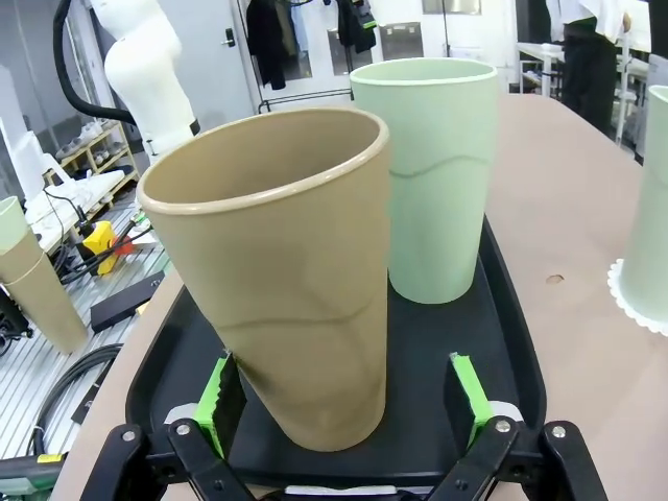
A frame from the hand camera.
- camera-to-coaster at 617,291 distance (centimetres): 24
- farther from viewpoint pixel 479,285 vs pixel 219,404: pixel 479,285
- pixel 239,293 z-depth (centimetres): 11
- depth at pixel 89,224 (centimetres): 61
